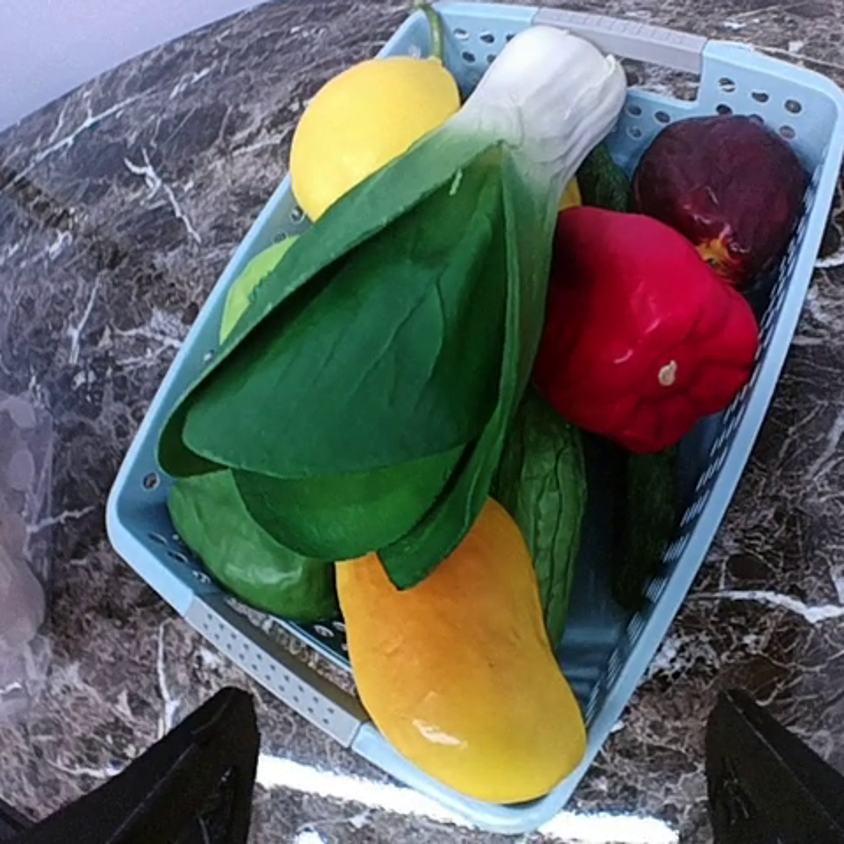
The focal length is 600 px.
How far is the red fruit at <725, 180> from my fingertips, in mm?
Approx. 196 millimetres.

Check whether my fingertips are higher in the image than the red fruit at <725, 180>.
No.

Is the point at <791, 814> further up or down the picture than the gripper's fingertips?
Down.

